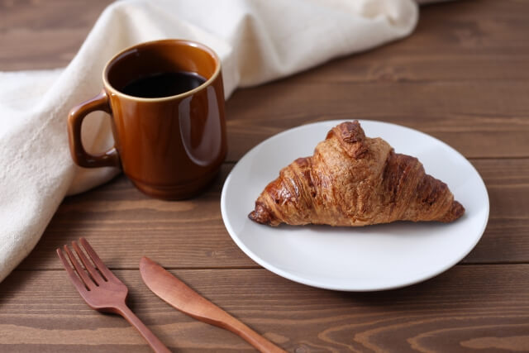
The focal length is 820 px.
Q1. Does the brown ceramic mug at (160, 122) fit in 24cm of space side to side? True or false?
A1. True.

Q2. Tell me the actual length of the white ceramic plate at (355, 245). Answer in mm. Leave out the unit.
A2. 170

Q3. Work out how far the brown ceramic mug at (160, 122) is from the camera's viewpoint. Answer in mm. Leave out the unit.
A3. 540

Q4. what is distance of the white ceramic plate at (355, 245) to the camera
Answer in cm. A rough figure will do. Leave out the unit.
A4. 53

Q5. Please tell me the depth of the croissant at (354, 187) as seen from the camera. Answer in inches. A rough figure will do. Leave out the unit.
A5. 20

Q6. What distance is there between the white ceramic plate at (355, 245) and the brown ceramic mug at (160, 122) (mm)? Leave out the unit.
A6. 150

